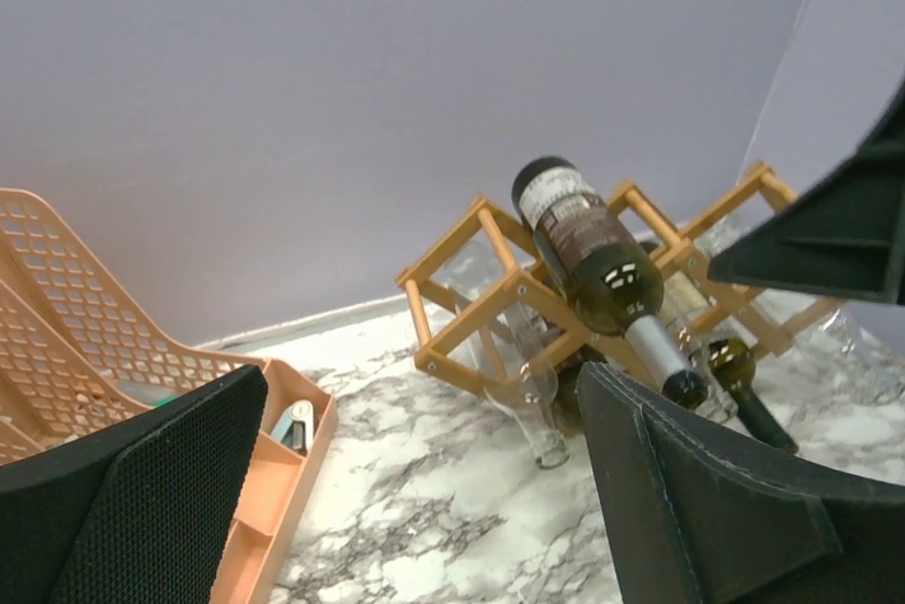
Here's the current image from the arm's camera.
Input: A speaker who always confuses left and right asks for 'the right one' of the marble and the bottle at pixel (605, 274) in this picture. Which do they actually want, the marble or the bottle at pixel (605, 274)?
Output: the marble
Input: Poking the bottle at pixel (605, 274) so it moves toward the image's vertical centre line: right or left side?
Output: right
